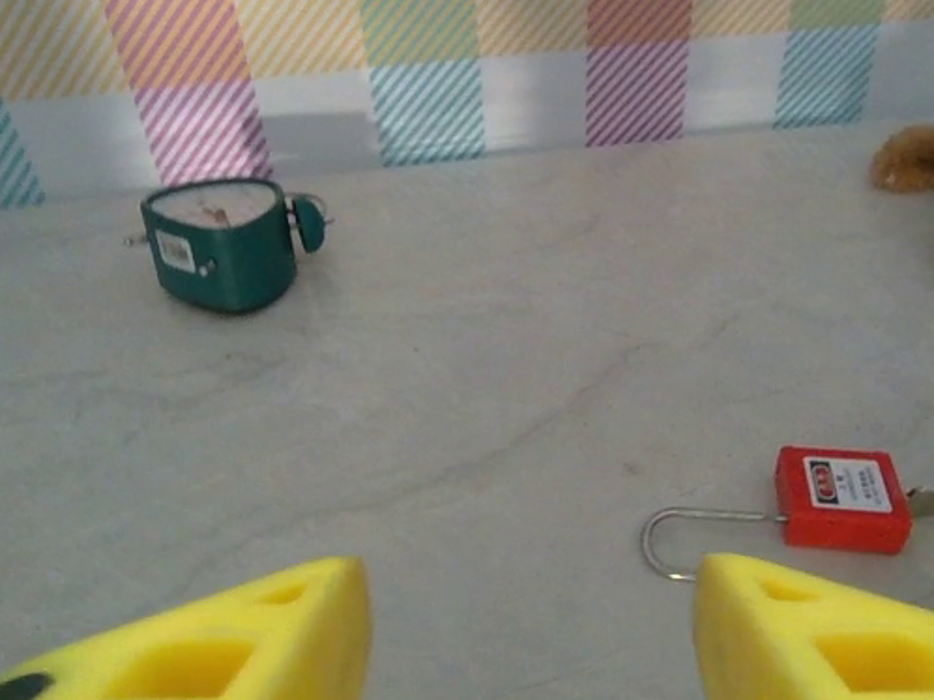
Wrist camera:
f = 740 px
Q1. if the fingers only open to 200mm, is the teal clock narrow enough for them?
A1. Yes.

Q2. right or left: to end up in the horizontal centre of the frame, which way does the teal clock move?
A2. Right.

